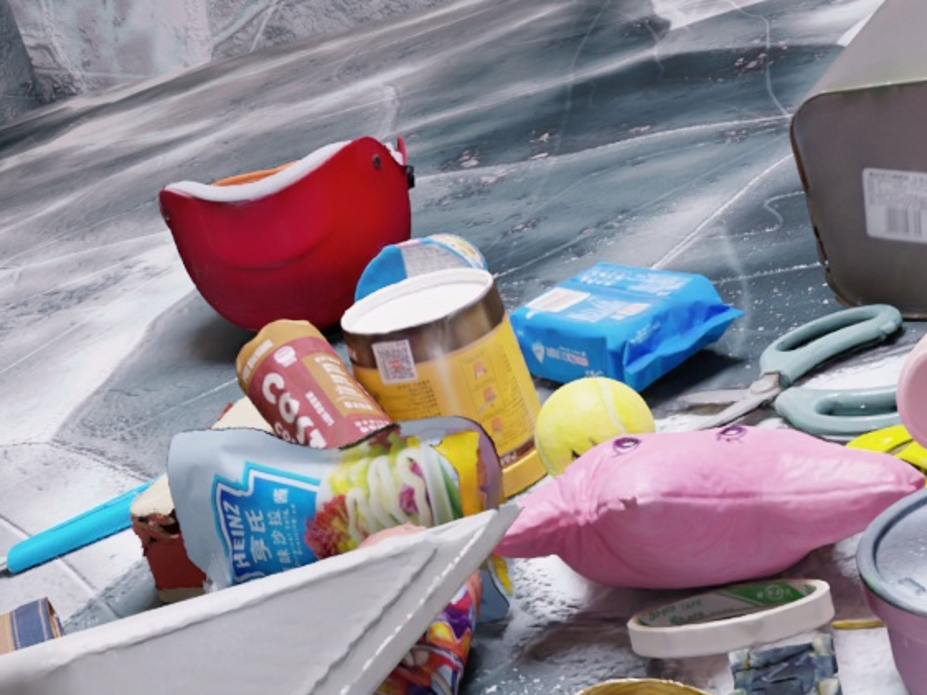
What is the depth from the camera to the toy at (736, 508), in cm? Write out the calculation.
Opposite edges: (510, 527), (922, 486)
Physical size across the line of sight ≈ 18.9 cm
Size in the image = √((922 - 510)² + (527 - 486)²) = 414 px
Focal length ≈ 1510 px
Distance from the camera = focal length · physical size / size in the image = 1510 · 18.9 / 414 = 68.9 cm
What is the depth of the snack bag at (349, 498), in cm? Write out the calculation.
Opposite edges: (173, 515), (501, 498)
Physical size across the line of sight ≈ 17.0 cm
Size in the image = √((501 - 173)² + (515 - 498)²) = 328 px
Distance from the camera = focal length · physical size / size in the image = 1510 · 17.0 / 328 = 78.3 cm
